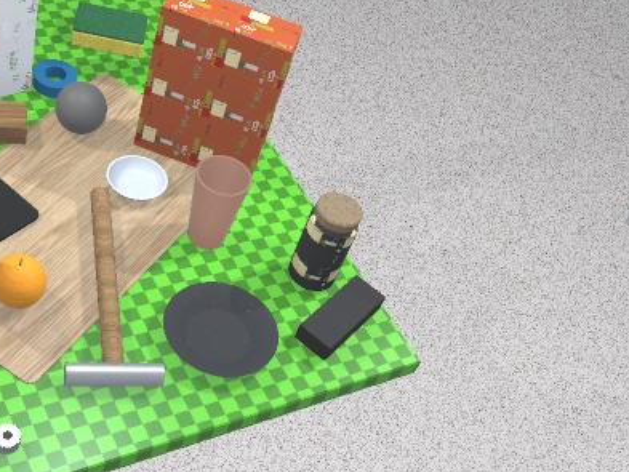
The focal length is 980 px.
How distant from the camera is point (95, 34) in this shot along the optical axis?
1.447 meters

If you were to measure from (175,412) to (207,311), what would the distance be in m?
0.151

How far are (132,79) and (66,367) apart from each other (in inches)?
21.60

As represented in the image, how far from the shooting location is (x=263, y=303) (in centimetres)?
120.3

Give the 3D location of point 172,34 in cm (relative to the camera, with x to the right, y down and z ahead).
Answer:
(-17.7, -25.0, 121.3)

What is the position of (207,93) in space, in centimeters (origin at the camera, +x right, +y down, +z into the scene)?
(-13.8, -18.3, 126.4)

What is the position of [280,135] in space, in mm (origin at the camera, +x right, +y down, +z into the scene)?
(-100, -294, 2891)

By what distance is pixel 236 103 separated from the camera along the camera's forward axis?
1.264 m

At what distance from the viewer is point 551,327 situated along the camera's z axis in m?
2.674

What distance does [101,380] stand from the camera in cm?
105.8

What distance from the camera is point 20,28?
1.276 meters

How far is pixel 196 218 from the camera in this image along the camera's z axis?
1.223m

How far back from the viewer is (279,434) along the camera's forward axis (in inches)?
86.54

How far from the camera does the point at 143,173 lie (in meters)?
1.311
